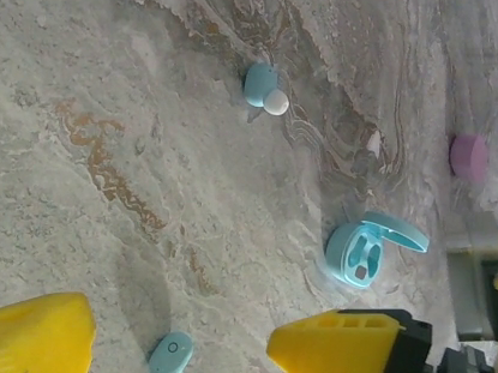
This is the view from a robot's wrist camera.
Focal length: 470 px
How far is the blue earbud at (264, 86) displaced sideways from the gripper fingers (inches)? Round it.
Left by 1 in.
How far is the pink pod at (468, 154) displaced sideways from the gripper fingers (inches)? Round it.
Right by 6 in.
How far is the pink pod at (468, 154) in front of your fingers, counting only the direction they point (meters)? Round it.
0.34 m.
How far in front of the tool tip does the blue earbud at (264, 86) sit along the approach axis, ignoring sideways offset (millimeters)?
148 mm.
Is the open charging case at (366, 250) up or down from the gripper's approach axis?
Down.
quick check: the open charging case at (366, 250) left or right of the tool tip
Right.
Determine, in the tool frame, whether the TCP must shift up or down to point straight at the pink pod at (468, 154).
Down.
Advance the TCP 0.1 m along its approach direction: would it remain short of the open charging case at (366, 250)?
Yes.
